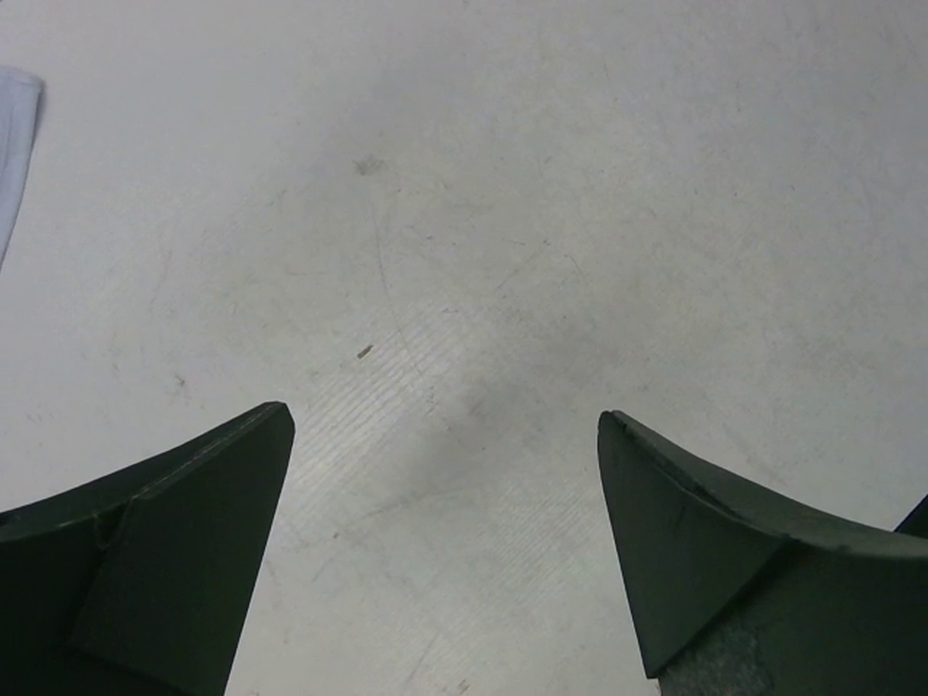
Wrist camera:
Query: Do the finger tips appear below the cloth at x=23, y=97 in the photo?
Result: Yes.
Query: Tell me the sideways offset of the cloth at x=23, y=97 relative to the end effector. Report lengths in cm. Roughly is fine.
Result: 29 cm to the left, approximately.
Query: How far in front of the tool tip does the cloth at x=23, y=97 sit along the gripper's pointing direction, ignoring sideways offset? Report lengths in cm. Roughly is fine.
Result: 29 cm or so.
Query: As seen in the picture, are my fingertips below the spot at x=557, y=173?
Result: Yes.
